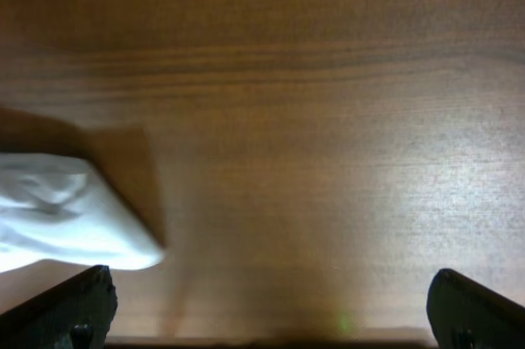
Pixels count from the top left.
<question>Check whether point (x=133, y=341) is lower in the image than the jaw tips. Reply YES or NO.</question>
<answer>YES</answer>
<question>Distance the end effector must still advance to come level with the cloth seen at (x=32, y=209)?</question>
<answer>Roughly 0.178 m</answer>
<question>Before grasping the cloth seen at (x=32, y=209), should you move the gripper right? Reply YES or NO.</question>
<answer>NO</answer>
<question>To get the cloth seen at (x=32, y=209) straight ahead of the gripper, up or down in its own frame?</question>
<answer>Down</answer>
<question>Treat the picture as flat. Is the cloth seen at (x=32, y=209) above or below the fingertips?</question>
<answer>Above</answer>
